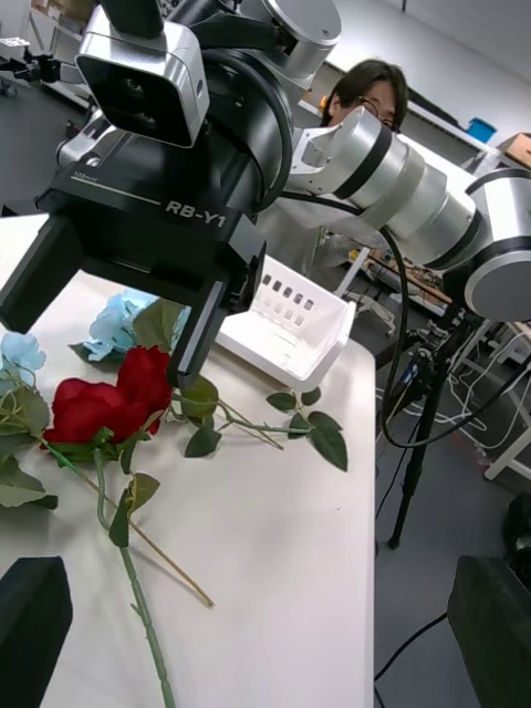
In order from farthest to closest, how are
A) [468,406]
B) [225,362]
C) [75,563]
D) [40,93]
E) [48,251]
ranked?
[40,93]
[468,406]
[225,362]
[75,563]
[48,251]

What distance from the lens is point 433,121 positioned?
5.032 meters

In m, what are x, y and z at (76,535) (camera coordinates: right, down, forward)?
(-0.148, 0.145, 0.343)

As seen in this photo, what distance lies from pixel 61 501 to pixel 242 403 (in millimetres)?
293

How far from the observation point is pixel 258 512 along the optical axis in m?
0.456

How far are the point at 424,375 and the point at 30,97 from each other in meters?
5.842

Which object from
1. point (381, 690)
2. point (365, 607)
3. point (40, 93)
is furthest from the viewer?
point (40, 93)

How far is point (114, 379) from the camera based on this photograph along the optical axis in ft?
1.708

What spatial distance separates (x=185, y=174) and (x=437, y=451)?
271.8 centimetres

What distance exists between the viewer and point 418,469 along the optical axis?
1.481 m

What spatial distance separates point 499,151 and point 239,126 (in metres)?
5.861

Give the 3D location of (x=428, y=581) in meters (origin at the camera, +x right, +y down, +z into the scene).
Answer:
(0.655, 0.901, 1.702)

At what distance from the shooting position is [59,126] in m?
4.565

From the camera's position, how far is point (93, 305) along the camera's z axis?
2.081 feet

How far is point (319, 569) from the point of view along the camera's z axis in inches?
17.02

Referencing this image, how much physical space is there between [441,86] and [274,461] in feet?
19.018

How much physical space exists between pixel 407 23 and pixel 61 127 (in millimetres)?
3973

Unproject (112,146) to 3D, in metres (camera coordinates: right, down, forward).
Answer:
(-0.084, -0.116, 0.241)

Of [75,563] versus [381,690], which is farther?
[381,690]

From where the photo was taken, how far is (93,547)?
34.2 cm

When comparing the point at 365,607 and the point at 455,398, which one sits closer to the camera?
the point at 365,607

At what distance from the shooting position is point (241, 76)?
0.250 m

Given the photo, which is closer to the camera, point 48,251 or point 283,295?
point 48,251
